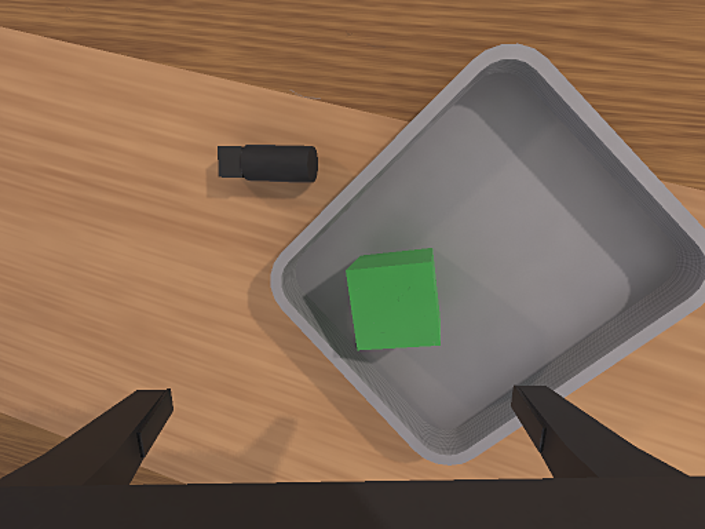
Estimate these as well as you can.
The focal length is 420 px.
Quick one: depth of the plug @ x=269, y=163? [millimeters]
200 mm.
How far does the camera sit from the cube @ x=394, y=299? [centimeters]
17.9 cm.
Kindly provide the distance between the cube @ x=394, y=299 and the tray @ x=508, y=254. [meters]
0.065 m.
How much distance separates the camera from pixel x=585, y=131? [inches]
6.8 in.
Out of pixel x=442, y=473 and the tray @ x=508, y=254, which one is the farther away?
Pixel x=442, y=473.
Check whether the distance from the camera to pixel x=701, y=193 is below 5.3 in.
No.
